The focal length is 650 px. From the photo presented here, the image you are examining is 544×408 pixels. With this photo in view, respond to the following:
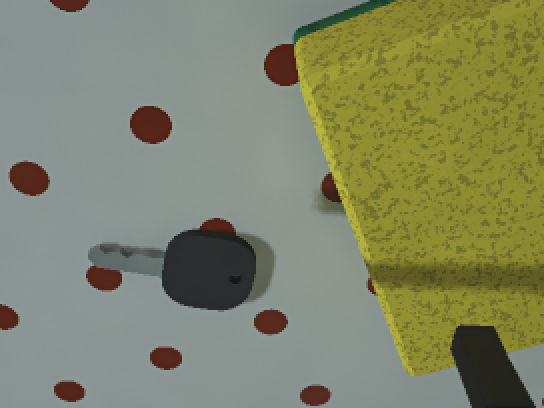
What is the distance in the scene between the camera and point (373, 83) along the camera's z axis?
130 mm

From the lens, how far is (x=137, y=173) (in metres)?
0.178

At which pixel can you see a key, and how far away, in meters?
(193, 267), 0.192 meters

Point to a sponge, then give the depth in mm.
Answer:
(481, 151), 139 mm

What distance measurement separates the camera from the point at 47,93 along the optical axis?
0.539 ft

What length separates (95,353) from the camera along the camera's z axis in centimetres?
21.5
